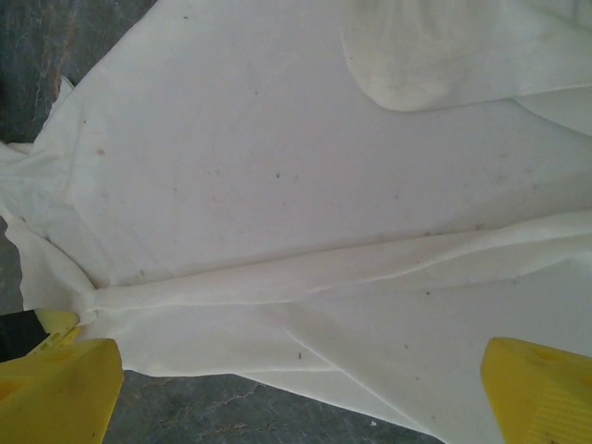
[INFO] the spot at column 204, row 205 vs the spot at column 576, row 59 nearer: the spot at column 576, row 59
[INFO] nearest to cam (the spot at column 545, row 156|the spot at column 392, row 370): the spot at column 545, row 156
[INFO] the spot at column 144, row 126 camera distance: 297 mm
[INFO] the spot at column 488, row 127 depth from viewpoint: 169 mm
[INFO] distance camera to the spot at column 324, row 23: 200 mm
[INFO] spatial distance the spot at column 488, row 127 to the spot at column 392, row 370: 151 mm
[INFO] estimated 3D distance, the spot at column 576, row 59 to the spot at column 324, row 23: 121 mm
